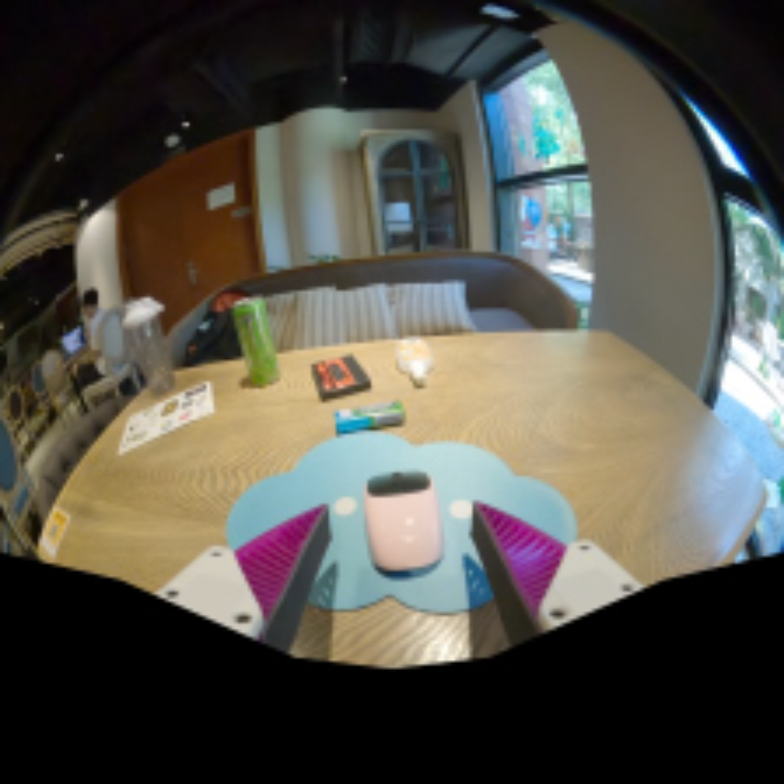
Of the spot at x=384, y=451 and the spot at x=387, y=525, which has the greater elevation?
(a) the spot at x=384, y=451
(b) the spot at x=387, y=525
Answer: (b) the spot at x=387, y=525
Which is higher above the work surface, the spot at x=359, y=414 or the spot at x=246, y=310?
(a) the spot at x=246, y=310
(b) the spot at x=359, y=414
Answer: (a) the spot at x=246, y=310
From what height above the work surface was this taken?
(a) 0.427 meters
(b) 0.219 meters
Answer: (b) 0.219 meters
